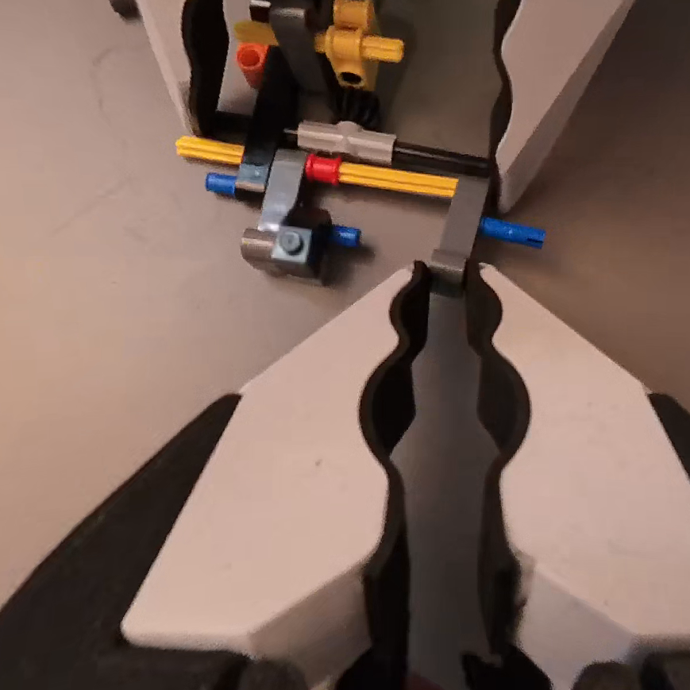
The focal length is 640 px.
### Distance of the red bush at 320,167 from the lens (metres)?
0.161 metres.

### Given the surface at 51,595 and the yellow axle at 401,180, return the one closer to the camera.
The surface at 51,595.

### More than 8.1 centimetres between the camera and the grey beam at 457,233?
Yes.

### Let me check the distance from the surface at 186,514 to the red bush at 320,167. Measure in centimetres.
10.4 centimetres.

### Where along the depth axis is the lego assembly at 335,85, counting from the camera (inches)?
6.3 inches.

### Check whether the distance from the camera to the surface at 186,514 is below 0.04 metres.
No.

